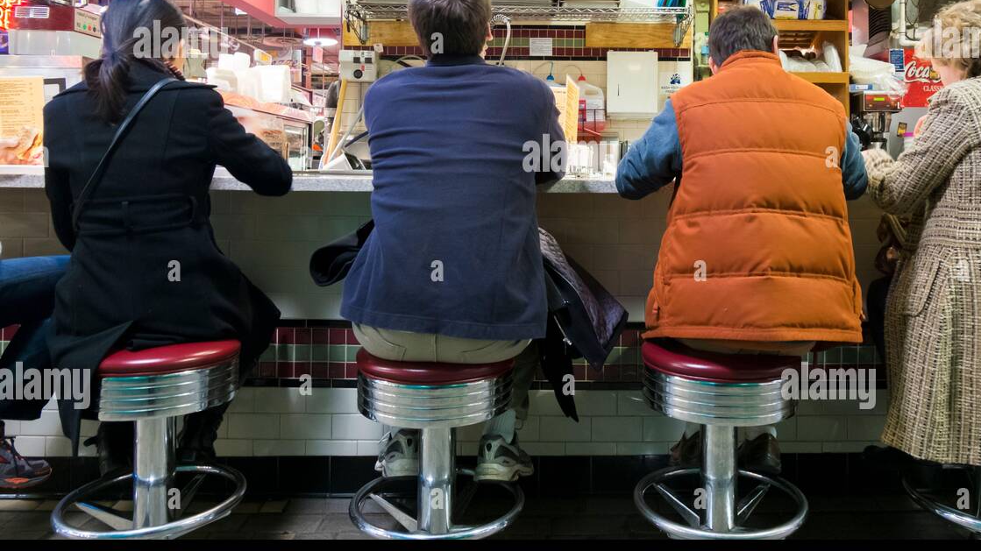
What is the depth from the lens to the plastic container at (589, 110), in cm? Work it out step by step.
Edge pixels: (585, 77), (587, 136)
Physical size across the line of sight ≈ 36.5 cm
Apparent size = √((587 - 585)² + (136 - 77)²) = 59 px
Focal length ≈ 670 px
Distance = focal length × physical size / apparent size = 670 × 36.5 / 59 = 414.5 cm
